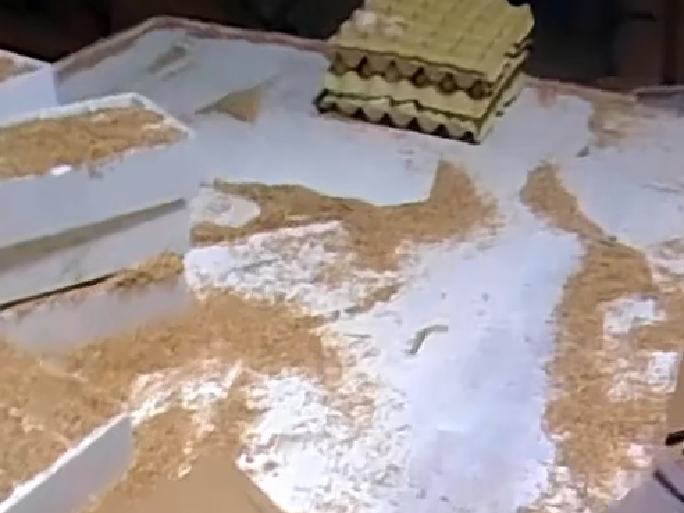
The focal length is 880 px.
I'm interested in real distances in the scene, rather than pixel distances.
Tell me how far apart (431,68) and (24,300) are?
0.763 m

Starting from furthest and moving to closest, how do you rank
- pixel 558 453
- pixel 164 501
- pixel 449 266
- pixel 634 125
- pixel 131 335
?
pixel 634 125 → pixel 449 266 → pixel 131 335 → pixel 558 453 → pixel 164 501

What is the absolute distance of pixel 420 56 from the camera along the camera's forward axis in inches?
55.31

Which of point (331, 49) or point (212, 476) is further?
point (331, 49)

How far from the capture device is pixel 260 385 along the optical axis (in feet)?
3.024

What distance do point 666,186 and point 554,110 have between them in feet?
0.939

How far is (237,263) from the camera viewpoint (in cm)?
111.5

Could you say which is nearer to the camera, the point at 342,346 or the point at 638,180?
the point at 342,346

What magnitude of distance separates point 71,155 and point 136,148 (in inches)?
2.70

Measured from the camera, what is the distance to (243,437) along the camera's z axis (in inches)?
33.73

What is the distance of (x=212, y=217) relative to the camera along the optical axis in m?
1.206

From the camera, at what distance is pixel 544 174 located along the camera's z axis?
135.0 centimetres

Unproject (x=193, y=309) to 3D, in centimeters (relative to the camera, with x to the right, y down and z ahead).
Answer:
(-16.7, 6.0, 98.8)

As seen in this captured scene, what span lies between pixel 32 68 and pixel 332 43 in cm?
52.1

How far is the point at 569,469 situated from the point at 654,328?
0.268 meters

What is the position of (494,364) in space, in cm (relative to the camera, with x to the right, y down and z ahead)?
(16.7, 11.9, 96.0)

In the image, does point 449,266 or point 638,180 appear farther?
point 638,180

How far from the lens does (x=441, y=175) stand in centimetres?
131.6

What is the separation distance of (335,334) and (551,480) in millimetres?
292

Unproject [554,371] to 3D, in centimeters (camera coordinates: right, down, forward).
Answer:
(22.8, 12.4, 94.4)

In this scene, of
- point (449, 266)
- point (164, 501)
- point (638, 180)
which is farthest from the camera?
point (638, 180)

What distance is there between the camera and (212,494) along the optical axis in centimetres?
76.9

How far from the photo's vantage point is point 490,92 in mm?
1387
